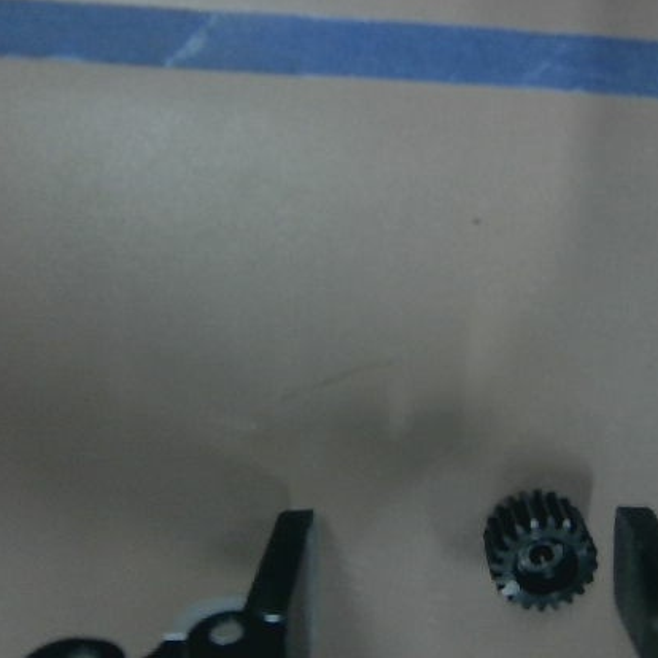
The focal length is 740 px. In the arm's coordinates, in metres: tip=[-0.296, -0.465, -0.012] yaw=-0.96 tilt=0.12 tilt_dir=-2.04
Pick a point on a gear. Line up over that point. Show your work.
Gear: pixel (541, 547)
Going straight down, the gripper lands at: (463, 543)
Gap right in the picture ≈ 0.015 m
Gap up in the picture ≈ 0.005 m
Picture right, in the arm's axes = (cos(yaw), sin(yaw)) = (cos(-0.96), sin(-0.96)) = (0.574, -0.819)
Picture up, in the arm's axes = (-sin(yaw), cos(yaw)) = (0.819, 0.574)
Move = gap right × picture right + gap up × picture up = 0.015 × (0.574, -0.819) + 0.005 × (0.819, 0.574) = (0.013, -0.009) m
New position = tip + move = (-0.296, -0.465) + (0.013, -0.009) = (-0.283, -0.474) m
Distance to move = √(0.013² + (-0.009)²) = 0.016 m
Lined up to begin with (within 0.02 m)? 0.016 < 0.02, so yes
